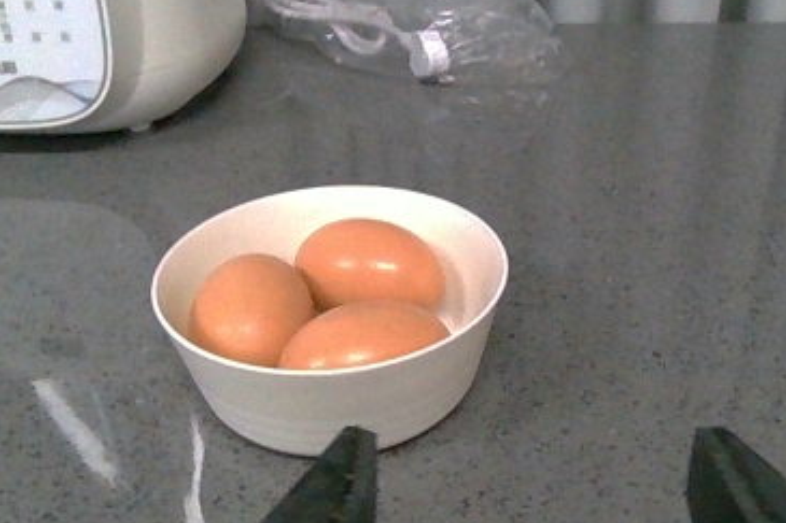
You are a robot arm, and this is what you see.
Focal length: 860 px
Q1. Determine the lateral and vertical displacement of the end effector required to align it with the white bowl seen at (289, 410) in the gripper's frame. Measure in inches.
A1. left: 2.2 inches / down: 3.9 inches

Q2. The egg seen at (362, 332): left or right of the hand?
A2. left

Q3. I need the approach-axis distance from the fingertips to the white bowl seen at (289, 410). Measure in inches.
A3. 4.9 inches

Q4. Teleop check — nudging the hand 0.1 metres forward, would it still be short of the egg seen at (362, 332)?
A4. yep

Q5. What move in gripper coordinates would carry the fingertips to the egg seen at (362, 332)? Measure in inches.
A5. left: 1.4 inches / down: 3.2 inches / forward: 5.6 inches

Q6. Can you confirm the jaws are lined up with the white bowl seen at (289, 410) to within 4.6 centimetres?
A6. nope

